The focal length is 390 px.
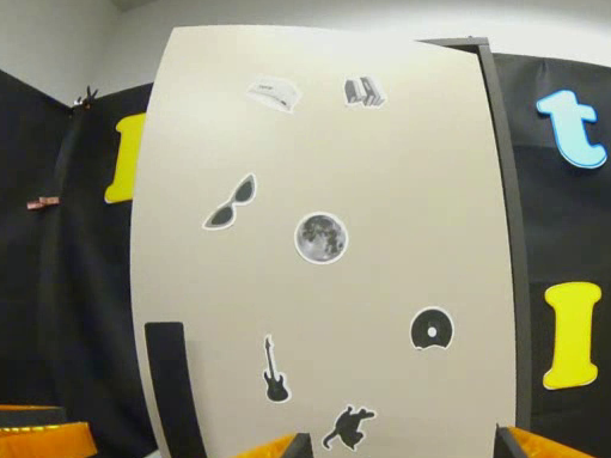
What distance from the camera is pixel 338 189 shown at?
348 mm

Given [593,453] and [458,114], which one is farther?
[593,453]

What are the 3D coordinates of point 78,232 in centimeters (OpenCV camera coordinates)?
(-68.5, -0.7, 100.1)

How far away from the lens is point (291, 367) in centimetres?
31.5

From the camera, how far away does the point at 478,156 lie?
0.351 metres

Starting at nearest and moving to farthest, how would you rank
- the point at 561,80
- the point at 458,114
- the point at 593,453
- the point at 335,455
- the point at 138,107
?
the point at 335,455, the point at 458,114, the point at 593,453, the point at 561,80, the point at 138,107

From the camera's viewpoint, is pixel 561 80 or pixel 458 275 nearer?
pixel 458 275

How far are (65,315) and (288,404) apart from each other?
93.9 cm

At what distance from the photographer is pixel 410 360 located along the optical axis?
0.313 m

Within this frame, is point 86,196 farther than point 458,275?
Yes

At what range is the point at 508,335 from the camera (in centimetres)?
30.9

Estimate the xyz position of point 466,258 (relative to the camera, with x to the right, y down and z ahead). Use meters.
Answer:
(0.148, 0.030, 0.329)

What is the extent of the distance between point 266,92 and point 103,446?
1101 millimetres

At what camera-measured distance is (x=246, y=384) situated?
311mm

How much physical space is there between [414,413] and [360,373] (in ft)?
0.222

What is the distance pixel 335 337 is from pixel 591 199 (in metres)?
0.854

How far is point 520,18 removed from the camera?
39.22 inches

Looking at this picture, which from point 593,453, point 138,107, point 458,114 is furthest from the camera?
point 138,107

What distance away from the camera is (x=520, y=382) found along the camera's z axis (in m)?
0.296

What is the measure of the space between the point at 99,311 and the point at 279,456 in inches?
39.30

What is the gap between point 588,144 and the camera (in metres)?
0.797

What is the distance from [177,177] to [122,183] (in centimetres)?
78.8

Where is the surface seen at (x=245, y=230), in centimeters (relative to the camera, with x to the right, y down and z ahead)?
(-5.4, 0.1, 34.0)
